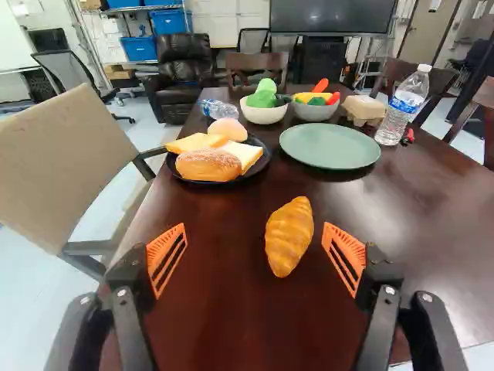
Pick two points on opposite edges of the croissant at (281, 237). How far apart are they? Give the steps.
Actual size ≈ 6.5 cm
Opposite edges: (264, 237), (312, 237)
Size in pixels = 312 − 264 = 48 px
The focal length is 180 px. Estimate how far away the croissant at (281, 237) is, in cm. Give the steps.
Depth = focal length × actual size ÷ size in pixels = 180 × 6.5 ÷ 48 = 24.4 cm
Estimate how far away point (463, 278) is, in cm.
23.3
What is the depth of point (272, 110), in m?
0.575
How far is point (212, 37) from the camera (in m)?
3.285
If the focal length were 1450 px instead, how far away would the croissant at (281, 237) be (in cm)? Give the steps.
Depth = focal length × actual size ÷ size in pixels = 1450 × 6.5 ÷ 48 = 196.4 cm
